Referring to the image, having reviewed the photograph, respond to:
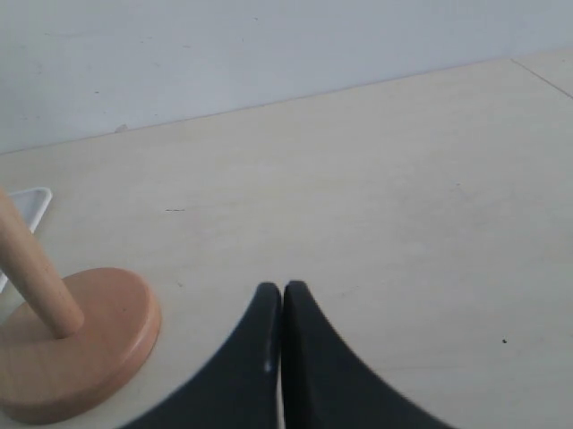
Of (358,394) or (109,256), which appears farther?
(109,256)

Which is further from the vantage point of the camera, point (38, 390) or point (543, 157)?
point (543, 157)

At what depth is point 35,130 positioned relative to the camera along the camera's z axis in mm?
668

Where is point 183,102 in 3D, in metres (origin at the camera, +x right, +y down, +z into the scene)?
(-0.152, -0.140, 0.658)

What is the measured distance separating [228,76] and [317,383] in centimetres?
61.1

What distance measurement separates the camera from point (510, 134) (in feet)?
1.582

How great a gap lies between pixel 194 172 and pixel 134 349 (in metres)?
0.261

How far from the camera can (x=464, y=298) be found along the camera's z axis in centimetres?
31.7

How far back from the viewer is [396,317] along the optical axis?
0.313 m

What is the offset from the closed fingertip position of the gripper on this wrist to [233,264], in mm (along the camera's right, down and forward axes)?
(-45, 29, 267)

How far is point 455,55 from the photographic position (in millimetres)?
647

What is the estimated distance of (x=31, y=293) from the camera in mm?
299

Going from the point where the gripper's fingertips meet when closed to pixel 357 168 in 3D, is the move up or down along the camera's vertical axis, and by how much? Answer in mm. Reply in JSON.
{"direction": "up", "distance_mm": 62}

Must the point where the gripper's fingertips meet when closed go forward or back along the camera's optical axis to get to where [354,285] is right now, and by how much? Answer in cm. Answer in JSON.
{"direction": "forward", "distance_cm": 22.4}

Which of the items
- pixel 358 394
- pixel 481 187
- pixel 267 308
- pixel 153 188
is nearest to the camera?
pixel 358 394

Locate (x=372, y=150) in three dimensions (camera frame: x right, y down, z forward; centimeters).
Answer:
(9.9, -5.2, 50.5)

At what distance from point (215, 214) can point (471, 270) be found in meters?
0.248

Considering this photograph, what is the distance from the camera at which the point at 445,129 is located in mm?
516

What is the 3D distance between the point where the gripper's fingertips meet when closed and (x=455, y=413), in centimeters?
18.9

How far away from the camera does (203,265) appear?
39.4cm

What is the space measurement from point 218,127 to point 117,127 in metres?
0.164

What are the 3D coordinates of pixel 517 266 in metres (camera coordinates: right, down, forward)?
(0.173, 0.053, 0.332)

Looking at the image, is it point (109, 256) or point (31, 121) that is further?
point (31, 121)

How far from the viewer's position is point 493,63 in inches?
25.39

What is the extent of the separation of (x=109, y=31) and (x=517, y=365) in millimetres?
591

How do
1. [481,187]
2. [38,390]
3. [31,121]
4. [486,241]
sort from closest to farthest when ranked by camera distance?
[38,390] < [486,241] < [481,187] < [31,121]
